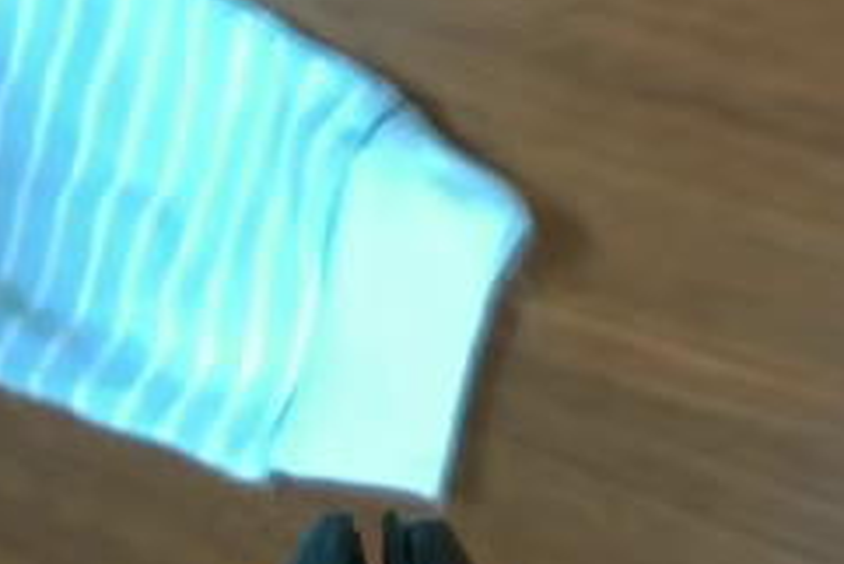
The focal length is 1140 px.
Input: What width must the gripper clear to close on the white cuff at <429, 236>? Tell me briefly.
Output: 3.1 centimeters wide.
